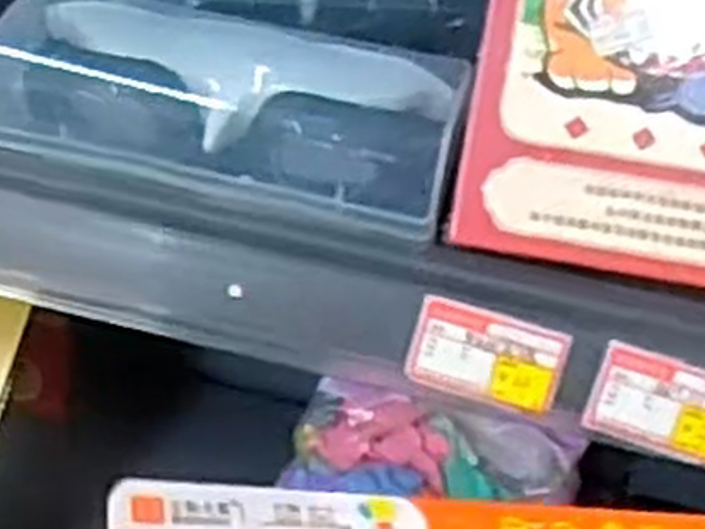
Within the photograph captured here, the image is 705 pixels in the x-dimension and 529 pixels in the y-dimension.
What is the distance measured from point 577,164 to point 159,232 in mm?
153

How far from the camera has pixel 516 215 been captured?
16.59 inches

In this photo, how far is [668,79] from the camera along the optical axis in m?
0.42

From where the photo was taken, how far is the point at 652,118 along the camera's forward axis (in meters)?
0.42

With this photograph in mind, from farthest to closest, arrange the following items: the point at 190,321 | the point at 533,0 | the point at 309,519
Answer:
1. the point at 190,321
2. the point at 533,0
3. the point at 309,519

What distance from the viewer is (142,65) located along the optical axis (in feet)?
1.50

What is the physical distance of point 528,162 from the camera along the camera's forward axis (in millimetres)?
420

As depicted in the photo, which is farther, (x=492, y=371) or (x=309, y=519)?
(x=492, y=371)

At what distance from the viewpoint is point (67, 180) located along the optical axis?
1.507 feet

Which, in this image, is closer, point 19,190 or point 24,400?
point 19,190

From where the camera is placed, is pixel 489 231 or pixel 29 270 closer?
pixel 489 231

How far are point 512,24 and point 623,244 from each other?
3.25 inches

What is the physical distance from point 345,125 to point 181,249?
7.6 centimetres

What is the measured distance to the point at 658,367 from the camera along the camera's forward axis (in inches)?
17.13

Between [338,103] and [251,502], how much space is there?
0.16 m

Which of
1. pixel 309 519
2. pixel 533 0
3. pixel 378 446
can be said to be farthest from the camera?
pixel 378 446

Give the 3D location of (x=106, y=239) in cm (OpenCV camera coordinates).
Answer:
(-9.2, -0.9, 46.1)

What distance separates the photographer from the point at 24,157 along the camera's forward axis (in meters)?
0.46

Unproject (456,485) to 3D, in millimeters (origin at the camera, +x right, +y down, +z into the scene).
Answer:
(69, 148, 838)

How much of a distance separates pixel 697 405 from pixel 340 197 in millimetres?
142

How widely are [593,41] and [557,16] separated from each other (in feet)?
0.05

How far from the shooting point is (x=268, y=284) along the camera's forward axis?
45.2 centimetres

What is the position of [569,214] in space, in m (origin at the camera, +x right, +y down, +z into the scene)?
(0.072, -0.017, 0.420)
